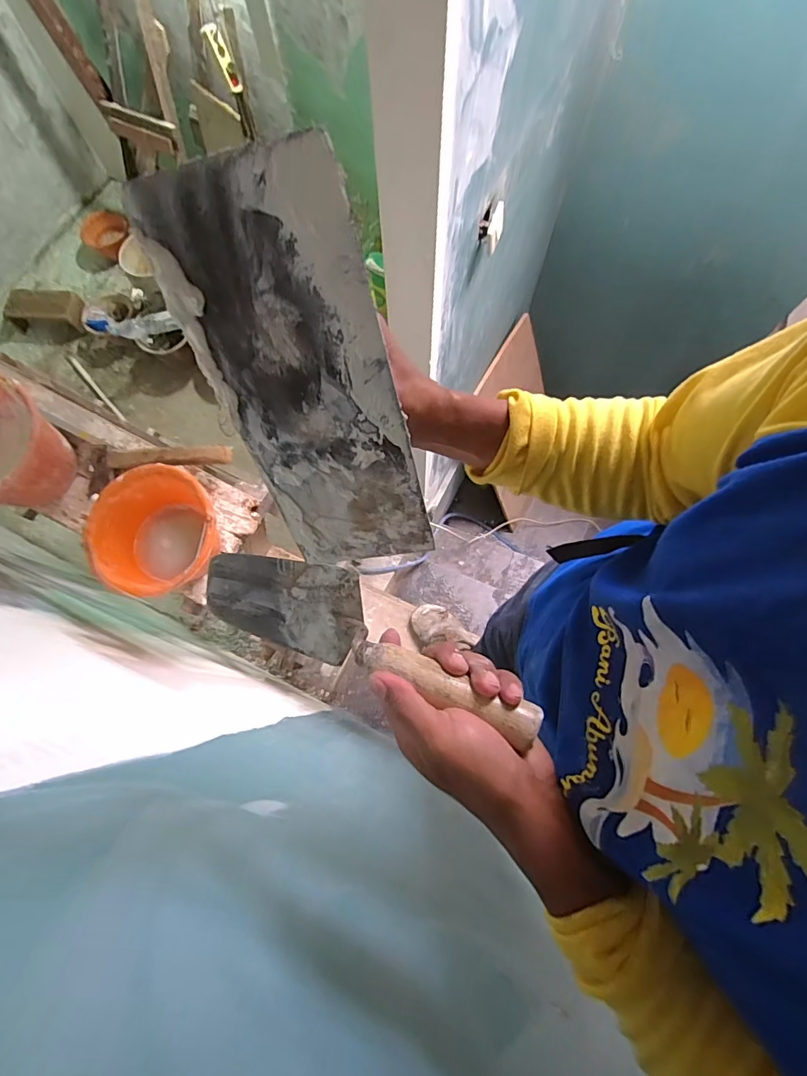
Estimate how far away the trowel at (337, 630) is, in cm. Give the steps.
Edges: (209, 568), (543, 717)
True span ≈ 29.3 cm
Span in pixels = √((543 − 209)² + (717 − 568)²) = 366 px
Focal length ≈ 480 px
Distance from the camera = focal length × true span ÷ span in pixels = 480 × 29.3 ÷ 366 = 38.4 cm
